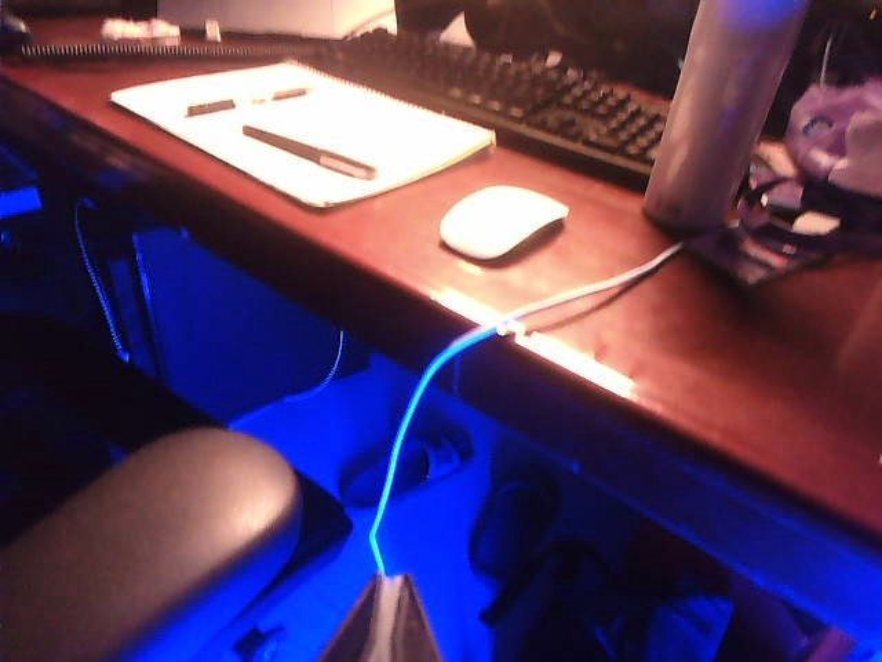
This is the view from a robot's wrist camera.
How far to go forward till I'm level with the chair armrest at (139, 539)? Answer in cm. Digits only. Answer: 12.8
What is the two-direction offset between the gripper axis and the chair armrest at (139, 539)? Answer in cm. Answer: 12.7 left / 13.1 down
